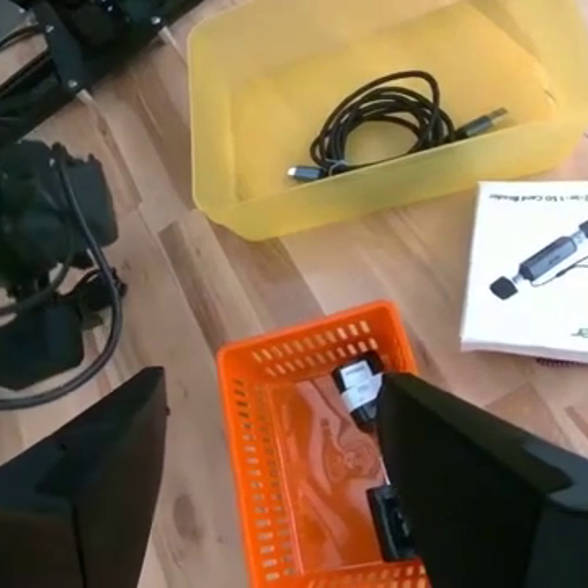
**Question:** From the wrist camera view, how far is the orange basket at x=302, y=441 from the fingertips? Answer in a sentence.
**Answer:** The Euclidean distance from the gripper fingertips to the orange basket at x=302, y=441 is 0.246 m.

